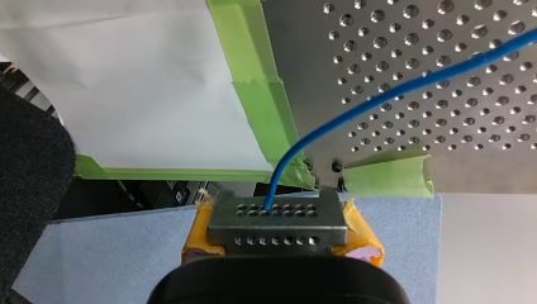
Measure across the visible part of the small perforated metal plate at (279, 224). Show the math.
Real size ≈ 3.9 cm
Edges: (209, 224), (344, 222)
Size in the image = √((344 − 209)² + (224 − 222)²) = 135 px
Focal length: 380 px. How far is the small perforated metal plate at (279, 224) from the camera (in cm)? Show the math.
Depth = focal length × real size / size in the image = 380 × 3.9 / 135 = 11.0 cm
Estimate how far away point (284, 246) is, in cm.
11.2
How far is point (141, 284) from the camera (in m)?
0.57
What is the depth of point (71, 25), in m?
0.33
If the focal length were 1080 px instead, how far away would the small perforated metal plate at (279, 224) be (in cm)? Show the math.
Depth = focal length × real size / size in the image = 1080 × 3.9 / 135 = 31.2 cm
